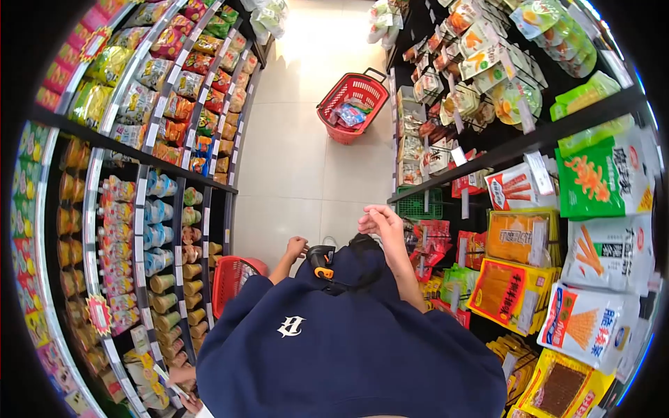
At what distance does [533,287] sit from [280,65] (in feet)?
7.261

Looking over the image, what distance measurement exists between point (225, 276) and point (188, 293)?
1.107 feet

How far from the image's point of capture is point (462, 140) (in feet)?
3.694

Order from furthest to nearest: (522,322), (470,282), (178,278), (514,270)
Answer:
(178,278)
(470,282)
(514,270)
(522,322)

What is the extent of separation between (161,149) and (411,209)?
153.0 cm

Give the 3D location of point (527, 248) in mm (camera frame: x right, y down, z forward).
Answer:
(524, 72, 430)

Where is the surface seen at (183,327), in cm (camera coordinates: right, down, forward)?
(-81.4, 53.8, 78.7)

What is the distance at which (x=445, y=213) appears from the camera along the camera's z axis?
53.59 inches

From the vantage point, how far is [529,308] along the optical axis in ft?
1.002

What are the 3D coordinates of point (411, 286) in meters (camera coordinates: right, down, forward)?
(0.142, 0.129, 0.405)

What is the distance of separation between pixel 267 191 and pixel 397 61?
1.519 metres

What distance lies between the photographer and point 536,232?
1.061 ft

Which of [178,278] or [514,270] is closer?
[514,270]

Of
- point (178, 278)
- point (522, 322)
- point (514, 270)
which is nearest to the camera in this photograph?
point (522, 322)

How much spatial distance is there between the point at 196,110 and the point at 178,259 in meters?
0.759

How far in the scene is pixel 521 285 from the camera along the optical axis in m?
0.409

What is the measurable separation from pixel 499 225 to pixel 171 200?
1.323 metres

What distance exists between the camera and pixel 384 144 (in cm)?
153.7

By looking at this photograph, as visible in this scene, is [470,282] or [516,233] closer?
[516,233]

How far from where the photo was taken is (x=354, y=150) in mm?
1541

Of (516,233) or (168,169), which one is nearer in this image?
(516,233)

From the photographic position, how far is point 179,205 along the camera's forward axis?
0.820 metres

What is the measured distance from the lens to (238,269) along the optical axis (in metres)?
1.376
